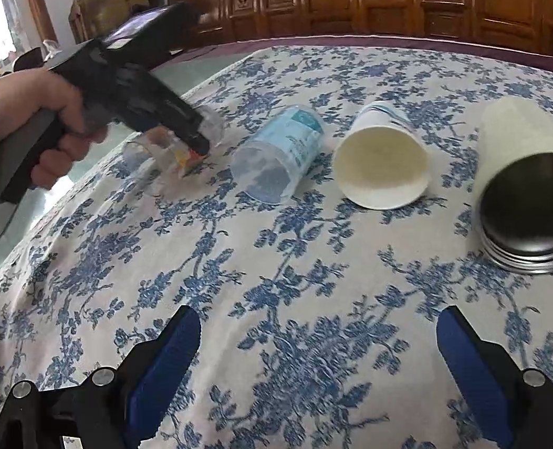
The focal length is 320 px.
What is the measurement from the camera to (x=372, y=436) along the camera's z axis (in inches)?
5.19

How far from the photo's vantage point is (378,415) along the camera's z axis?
5.47 inches

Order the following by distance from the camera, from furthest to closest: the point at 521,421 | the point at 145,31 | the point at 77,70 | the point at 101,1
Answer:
the point at 101,1 → the point at 145,31 → the point at 77,70 → the point at 521,421

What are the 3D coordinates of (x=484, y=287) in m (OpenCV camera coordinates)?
(0.130, 0.041, 0.171)

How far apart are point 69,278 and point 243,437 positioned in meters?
0.236

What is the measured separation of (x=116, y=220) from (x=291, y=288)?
0.220 metres

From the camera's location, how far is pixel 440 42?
877 mm

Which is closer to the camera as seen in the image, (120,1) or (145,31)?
(145,31)

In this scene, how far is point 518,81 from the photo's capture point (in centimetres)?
36.4

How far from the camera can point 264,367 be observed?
175 millimetres

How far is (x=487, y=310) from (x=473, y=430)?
76 millimetres

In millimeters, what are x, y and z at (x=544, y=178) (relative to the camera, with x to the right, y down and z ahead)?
(177, -31, 159)

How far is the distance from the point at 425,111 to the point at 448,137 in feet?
0.209

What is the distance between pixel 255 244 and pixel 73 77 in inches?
7.37

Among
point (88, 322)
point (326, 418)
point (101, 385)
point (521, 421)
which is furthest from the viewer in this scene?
point (88, 322)

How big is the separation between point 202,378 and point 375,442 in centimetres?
10.5

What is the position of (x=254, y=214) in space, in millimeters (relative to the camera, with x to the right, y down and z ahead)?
(-19, -9, 273)

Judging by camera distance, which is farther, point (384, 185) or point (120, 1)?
point (120, 1)

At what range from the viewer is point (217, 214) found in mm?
286

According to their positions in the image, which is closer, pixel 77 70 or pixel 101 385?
pixel 101 385

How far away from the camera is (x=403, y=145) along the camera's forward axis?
20.8cm

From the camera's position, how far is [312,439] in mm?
138

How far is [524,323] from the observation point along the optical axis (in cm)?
14.4
